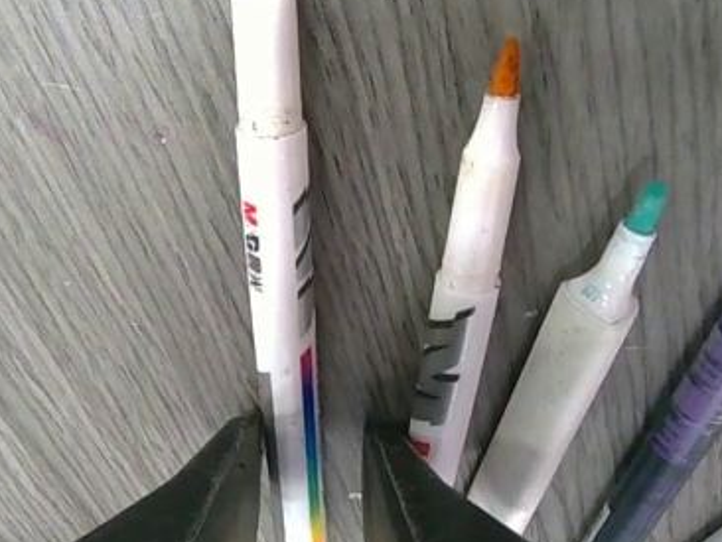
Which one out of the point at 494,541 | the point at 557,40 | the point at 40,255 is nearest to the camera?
the point at 494,541

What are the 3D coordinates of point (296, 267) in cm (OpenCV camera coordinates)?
(-1.0, 0.0, 11.9)

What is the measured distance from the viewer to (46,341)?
0.455 feet

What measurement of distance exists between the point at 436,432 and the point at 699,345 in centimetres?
4.7

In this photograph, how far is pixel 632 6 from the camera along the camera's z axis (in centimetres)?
10.4

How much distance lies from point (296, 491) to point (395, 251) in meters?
0.052

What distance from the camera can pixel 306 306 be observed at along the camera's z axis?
0.124 m

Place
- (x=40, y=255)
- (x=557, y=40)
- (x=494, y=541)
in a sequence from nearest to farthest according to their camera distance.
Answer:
(x=494, y=541) → (x=557, y=40) → (x=40, y=255)

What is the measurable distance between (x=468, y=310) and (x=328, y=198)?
28 millimetres

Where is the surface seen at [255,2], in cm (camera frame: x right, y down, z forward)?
(-1.3, -3.3, 9.9)

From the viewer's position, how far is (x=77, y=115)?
11.5 centimetres

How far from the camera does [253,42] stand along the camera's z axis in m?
0.102

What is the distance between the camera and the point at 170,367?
0.141 m

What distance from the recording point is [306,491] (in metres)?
0.145

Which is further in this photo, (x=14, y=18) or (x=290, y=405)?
(x=290, y=405)

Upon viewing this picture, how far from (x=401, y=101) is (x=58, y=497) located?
0.377 feet

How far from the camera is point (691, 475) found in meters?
0.150

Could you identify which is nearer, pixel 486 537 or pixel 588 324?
pixel 486 537

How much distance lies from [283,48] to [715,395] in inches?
3.46

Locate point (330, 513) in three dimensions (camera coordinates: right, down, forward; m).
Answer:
(-0.007, 0.052, 0.161)

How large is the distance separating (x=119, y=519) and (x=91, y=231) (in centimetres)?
5.3

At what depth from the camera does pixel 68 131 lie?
0.381 ft

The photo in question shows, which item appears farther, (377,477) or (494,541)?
(377,477)
